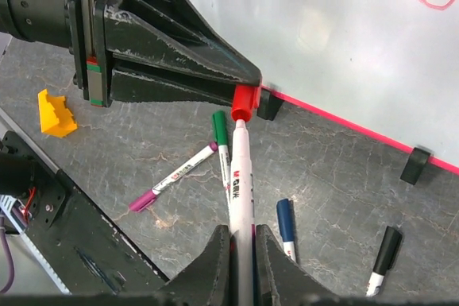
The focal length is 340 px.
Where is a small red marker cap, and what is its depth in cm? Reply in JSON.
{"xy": [246, 93], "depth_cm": 18.5}
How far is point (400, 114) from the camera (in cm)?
26.7
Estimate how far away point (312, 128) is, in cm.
34.4
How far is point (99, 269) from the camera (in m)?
0.45
